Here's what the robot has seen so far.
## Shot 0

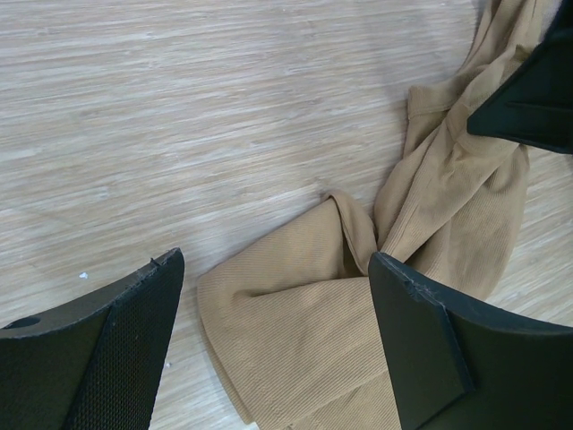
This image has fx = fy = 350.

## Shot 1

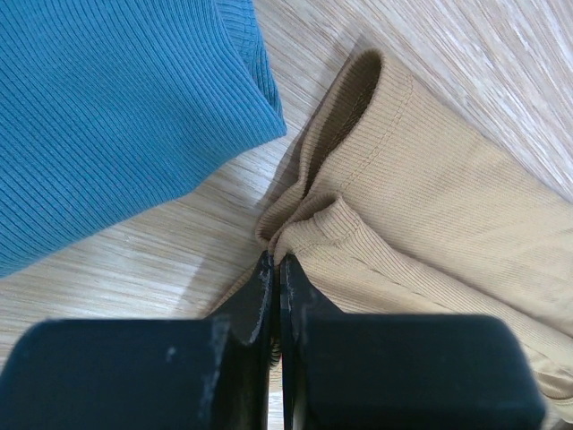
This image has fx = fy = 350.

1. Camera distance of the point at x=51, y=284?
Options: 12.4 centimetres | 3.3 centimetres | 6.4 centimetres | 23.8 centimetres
12.4 centimetres
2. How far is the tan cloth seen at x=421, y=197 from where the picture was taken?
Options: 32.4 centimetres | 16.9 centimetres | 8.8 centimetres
16.9 centimetres
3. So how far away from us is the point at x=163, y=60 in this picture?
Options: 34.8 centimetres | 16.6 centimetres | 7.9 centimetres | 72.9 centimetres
7.9 centimetres
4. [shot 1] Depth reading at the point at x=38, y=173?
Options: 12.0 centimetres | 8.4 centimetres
8.4 centimetres
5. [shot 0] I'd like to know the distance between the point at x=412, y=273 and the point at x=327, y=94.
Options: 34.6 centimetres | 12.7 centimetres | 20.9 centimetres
20.9 centimetres
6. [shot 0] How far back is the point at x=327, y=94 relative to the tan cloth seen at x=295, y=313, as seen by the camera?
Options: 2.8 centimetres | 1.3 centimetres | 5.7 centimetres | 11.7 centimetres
5.7 centimetres
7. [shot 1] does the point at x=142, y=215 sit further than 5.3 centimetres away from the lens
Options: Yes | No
Yes
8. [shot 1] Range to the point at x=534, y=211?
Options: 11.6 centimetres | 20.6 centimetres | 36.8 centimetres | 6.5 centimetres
20.6 centimetres
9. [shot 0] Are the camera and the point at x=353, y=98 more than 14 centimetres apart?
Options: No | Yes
Yes
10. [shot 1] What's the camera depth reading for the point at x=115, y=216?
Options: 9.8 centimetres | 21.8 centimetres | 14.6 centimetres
9.8 centimetres
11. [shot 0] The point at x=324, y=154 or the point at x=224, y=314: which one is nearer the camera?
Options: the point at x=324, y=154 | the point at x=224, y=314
the point at x=224, y=314
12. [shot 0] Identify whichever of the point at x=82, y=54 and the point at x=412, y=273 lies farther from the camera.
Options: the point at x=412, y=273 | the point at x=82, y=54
the point at x=82, y=54
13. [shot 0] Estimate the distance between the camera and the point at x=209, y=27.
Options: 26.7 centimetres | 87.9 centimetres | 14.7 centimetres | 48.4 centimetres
26.7 centimetres
